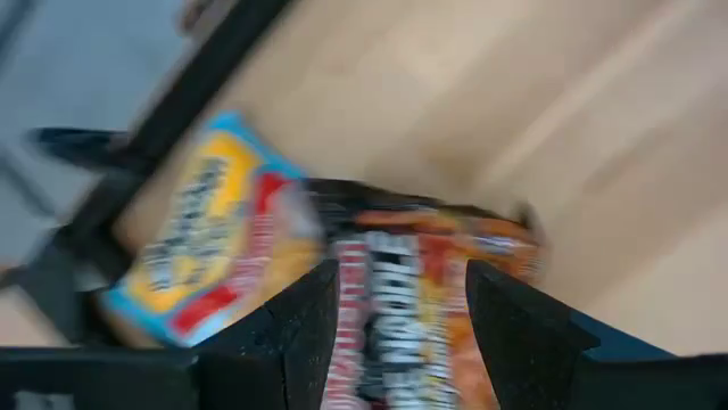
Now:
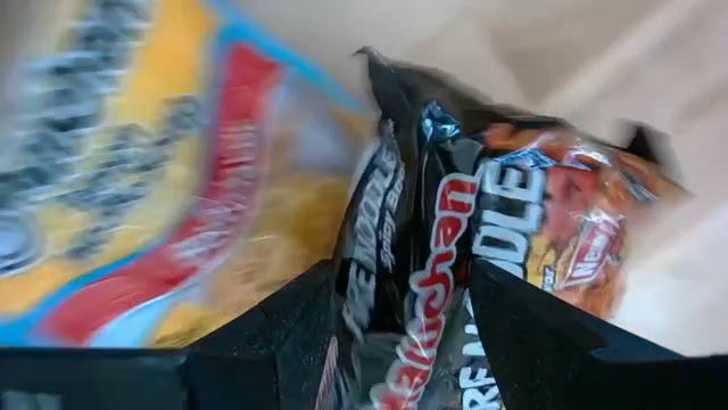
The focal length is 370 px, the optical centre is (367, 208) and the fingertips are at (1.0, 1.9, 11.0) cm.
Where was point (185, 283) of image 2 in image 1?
[237, 300]
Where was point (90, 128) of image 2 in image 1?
[201, 217]
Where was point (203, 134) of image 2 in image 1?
[248, 219]
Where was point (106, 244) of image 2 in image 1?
[201, 278]
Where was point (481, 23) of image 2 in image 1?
[413, 143]
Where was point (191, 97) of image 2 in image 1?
[243, 200]
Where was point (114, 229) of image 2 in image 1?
[205, 270]
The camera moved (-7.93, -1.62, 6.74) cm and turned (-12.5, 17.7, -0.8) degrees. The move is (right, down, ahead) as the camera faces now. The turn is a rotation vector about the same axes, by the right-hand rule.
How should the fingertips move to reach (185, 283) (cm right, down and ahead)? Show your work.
Same point in image 1: (237, 300)
Lens distortion: small
With the camera's turn undone = (237, 300) rotated by (12.5, -17.7, 0.8) degrees = (94, 223)
Parallax in x = 94 - 185 = -91 px
Pixels from centre = 94 - 367 = -273 px
Depth = (focal length * move right - pixels from centre * move ahead) / parallax = (370 * (-7.93) - (-273) * 6.74) / (-91) = (-2934.1 - (-1840.02)) / (-91) = -1094.08 / (-91) = 12.0 cm
Right of the camera = (x - centre x) * depth / focal length = (185 - 367) * 12.0 / 370 = -5.9 cm
Down from the camera = (y - centre y) * depth / focal length = (283 - 208) * 12.0 / 370 = 2.4 cm
Offset = (right, down, depth) - fingertips = (-5.9, 2.4, 12.0) - (1.0, 1.9, 11.0) = (-6.9, 0.5, 1.0) cm
Between the fingers? no
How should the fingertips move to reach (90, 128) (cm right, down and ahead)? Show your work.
Same point in image 1: (201, 217)
Lens distortion: small
With the camera's turn undone = (201, 217) rotated by (12.5, -17.7, 0.8) degrees = (29, 123)
Parallax in x = 29 - 90 = -61 px
Pixels from centre = 29 - 367 = -338 px
Depth = (focal length * move right - pixels from centre * move ahead) / parallax = (370 * (-7.93) - (-338) * 6.74) / (-61) = (-2934.1 - (-2278.12)) / (-61) = -655.98 / (-61) = 10.8 cm
Right of the camera = (x - centre x) * depth / focal length = (90 - 367) * 10.8 / 370 = -8.1 cm
Down from the camera = (y - centre y) * depth / focal length = (128 - 208) * 10.8 / 370 = -2.3 cm
Offset = (right, down, depth) - fingertips = (-8.1, -2.3, 10.8) - (1.0, 1.9, 11.0) = (-9.1, -4.2, -0.2) cm
Between the fingers? no
